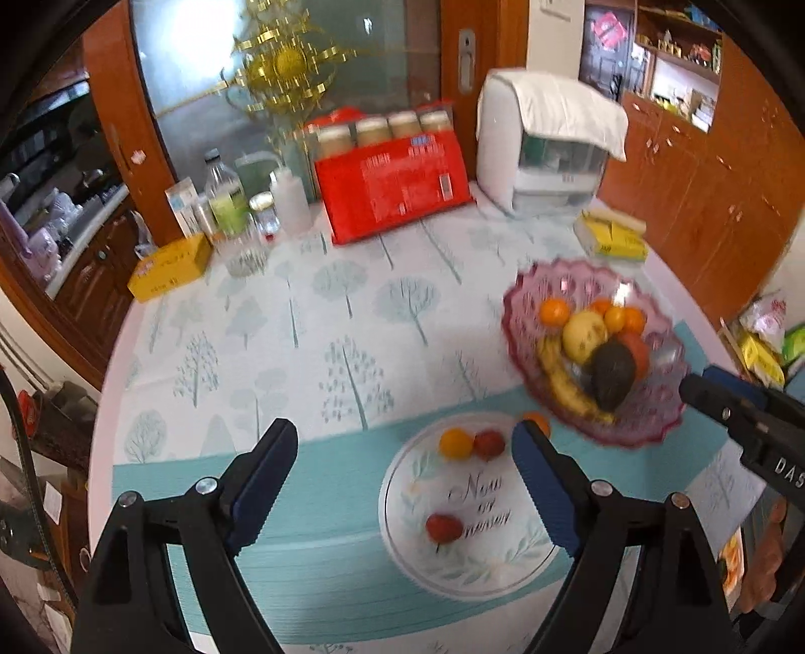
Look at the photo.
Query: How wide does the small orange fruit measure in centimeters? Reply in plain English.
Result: Maybe 3.5 cm.
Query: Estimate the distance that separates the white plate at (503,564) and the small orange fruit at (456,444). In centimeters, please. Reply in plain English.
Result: Somewhere around 13.9 cm.
